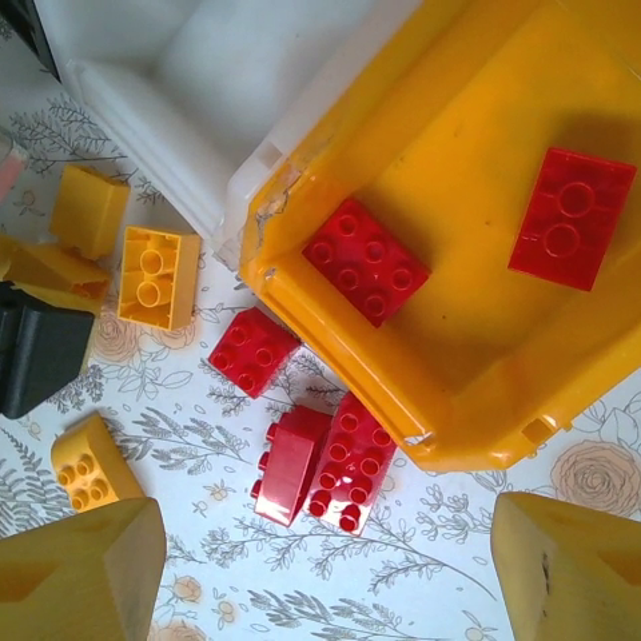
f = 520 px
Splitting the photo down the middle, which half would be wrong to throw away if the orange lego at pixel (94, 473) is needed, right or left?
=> left
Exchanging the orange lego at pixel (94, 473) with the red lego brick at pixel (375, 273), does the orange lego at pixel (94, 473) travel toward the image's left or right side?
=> right
